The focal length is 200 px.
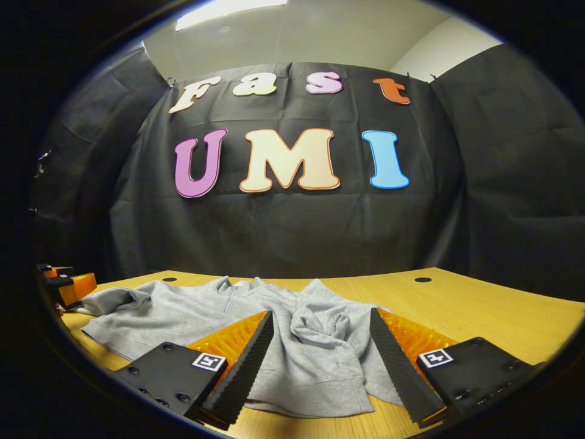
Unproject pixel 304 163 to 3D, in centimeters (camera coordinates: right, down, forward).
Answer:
(4.2, -25.4, 75.5)

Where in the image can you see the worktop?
(498, 324)

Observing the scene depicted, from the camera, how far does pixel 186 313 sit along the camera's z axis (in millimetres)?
304

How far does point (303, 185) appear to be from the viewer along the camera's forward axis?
29.40 inches

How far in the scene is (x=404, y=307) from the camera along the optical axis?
0.326 m

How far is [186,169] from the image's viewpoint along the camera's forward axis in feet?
2.558

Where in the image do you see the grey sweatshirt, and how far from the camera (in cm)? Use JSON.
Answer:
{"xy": [296, 341], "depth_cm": 20.8}

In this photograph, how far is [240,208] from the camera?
745 mm

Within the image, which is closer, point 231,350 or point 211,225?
point 231,350

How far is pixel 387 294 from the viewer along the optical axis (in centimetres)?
42.3

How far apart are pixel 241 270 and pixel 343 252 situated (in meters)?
0.409

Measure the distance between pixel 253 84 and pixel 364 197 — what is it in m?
0.926

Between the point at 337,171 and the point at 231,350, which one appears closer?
the point at 231,350

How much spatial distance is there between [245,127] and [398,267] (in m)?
0.959

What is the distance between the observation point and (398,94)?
83.9cm

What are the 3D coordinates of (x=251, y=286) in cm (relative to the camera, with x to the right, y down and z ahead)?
(-12.2, 21.5, 53.0)

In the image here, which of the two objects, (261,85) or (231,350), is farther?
(261,85)

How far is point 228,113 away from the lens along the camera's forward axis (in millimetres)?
799

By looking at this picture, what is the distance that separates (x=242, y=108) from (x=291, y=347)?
1025 millimetres
